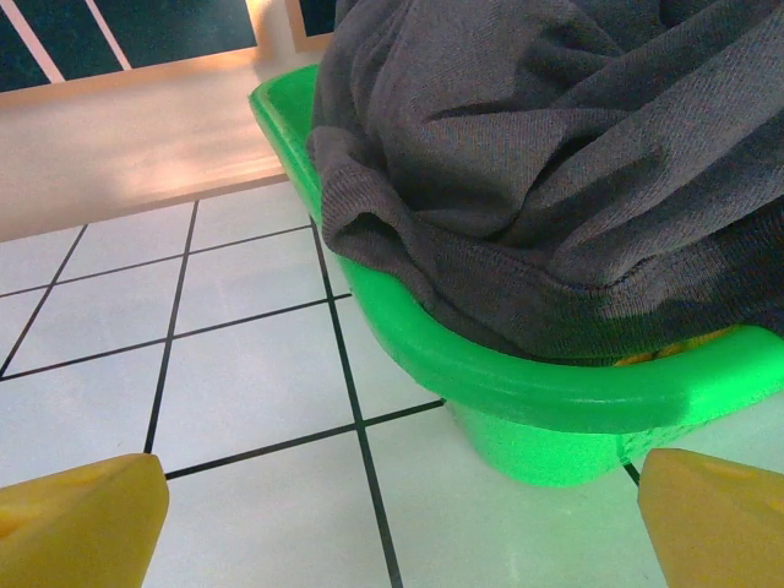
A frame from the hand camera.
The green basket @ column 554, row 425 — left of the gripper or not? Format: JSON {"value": false}
